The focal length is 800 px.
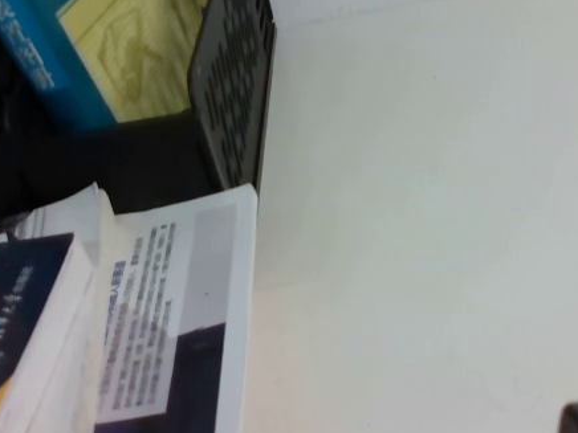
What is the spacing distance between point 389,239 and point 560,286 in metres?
0.084

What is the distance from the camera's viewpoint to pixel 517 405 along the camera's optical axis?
0.301 metres

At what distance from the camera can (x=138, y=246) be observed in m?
0.351

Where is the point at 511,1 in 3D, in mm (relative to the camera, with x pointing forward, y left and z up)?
(555, -151, 146)

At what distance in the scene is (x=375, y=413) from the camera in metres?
0.312

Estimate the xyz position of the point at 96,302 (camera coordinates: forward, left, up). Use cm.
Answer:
(31.2, 7.5, -3.4)

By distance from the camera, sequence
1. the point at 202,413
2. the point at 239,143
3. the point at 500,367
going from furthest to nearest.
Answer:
the point at 239,143 > the point at 500,367 > the point at 202,413

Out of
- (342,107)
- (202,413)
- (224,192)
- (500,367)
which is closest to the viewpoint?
(202,413)

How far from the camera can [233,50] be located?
440 millimetres

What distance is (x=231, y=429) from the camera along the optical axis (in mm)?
263

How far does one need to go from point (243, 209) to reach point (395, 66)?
0.213 metres

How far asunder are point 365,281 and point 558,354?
0.306ft

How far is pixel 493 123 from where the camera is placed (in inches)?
17.63

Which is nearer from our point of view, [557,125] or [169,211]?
[169,211]

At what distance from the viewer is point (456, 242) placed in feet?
1.242

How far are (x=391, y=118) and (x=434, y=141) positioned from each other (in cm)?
3.7

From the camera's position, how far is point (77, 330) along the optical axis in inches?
11.59

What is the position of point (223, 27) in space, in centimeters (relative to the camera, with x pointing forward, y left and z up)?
(41.9, 3.4, 9.7)

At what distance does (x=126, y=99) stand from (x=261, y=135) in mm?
101

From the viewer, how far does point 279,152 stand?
0.474 meters

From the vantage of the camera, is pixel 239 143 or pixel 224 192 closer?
pixel 224 192

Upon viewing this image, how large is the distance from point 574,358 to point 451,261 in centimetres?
7.6

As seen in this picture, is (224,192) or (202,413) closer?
(202,413)
